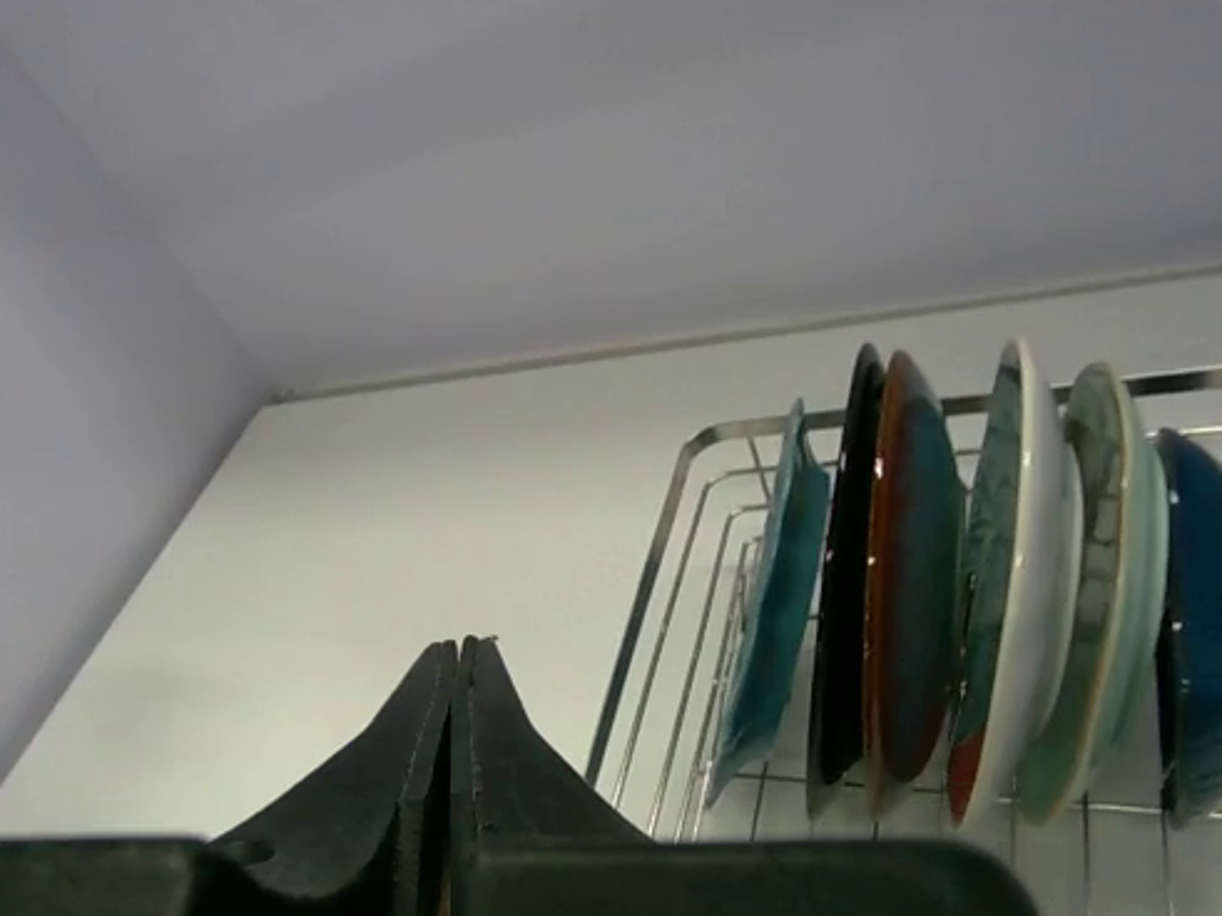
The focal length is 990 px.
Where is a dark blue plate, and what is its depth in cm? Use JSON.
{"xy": [1210, 623], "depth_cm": 34.2}
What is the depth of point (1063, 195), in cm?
67.8
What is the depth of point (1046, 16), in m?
0.601
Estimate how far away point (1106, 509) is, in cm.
33.9
